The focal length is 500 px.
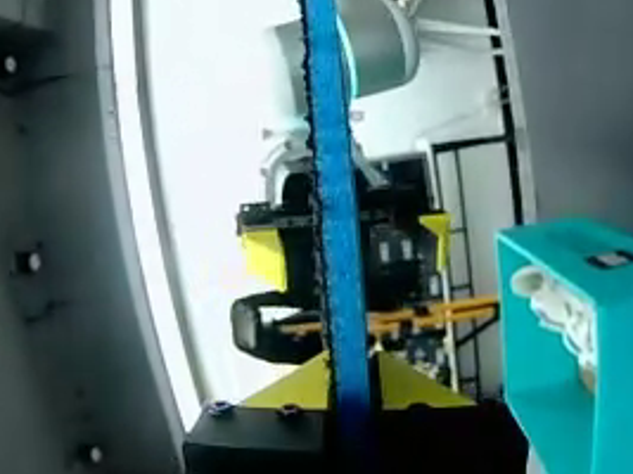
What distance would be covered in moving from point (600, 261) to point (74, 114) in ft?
10.711

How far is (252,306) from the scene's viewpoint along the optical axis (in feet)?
8.384

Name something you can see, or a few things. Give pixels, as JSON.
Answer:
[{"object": "insole", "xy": [325, 178]}]

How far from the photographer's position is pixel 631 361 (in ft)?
1.243

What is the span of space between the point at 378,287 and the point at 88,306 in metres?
2.024

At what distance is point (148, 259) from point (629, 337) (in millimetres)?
3100

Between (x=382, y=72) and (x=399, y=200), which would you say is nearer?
(x=399, y=200)

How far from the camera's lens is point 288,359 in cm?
253.9

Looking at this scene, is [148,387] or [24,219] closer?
[24,219]

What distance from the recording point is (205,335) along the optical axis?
11.740ft

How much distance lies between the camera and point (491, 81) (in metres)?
2.982

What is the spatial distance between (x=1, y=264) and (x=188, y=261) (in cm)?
131.9

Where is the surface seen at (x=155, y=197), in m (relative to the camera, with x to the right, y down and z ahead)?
(-1.135, -0.251, 3.397)

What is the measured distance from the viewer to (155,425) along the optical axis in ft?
11.150

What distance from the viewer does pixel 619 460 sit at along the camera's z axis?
0.400m

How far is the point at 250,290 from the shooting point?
3446 millimetres

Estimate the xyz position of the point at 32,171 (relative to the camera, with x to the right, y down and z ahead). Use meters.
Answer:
(-1.975, -0.381, 3.053)

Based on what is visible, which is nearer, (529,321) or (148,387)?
(529,321)
